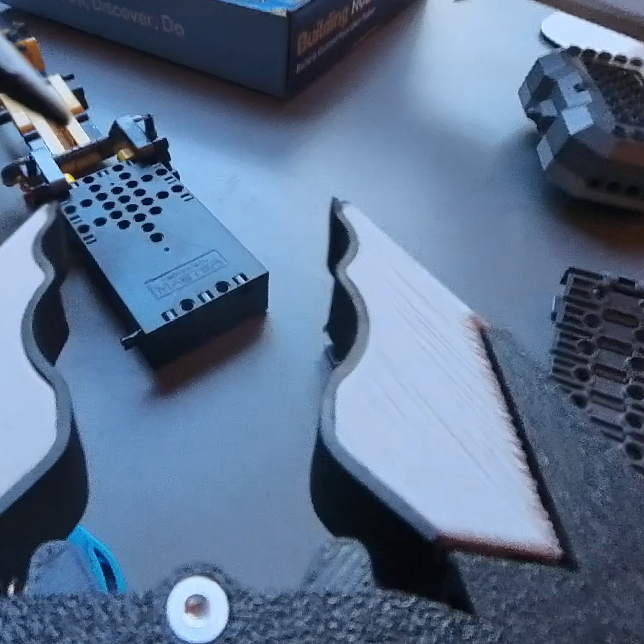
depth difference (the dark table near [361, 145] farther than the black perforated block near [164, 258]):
0.101 meters.
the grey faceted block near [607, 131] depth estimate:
0.263 meters.
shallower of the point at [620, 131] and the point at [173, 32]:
The point at [620, 131].
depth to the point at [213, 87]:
0.353 meters.
